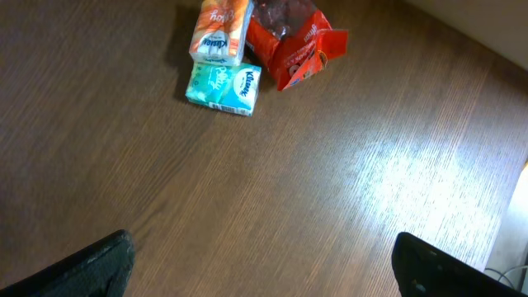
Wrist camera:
Question: Suppose the picture is drawn on a screen starting at its top row. Which shows up first, the teal tissue pack seen at <223, 86> or the orange pack seen at <221, 29>?
Answer: The orange pack

Question: If the wrist camera were remounted upside down, on which side of the gripper would the teal tissue pack seen at <223, 86> show up in its photos, right or left?
Answer: Right

